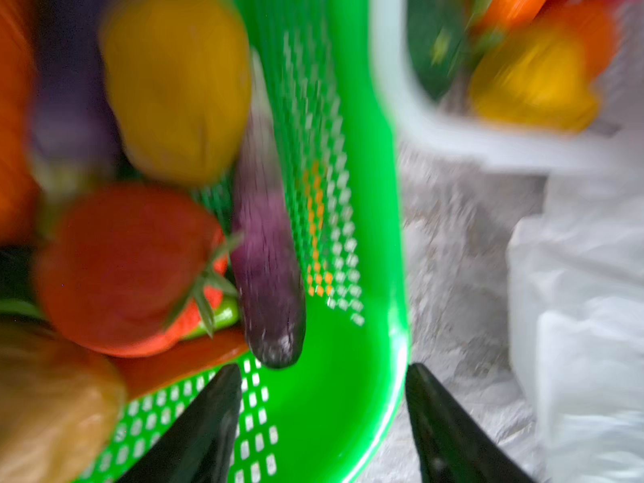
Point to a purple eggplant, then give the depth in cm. (x=268, y=272), 15.8 cm
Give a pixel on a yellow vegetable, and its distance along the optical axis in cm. (x=176, y=83), 10.7 cm
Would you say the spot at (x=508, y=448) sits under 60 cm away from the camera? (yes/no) yes
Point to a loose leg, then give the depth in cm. There isn't a loose leg in this view.
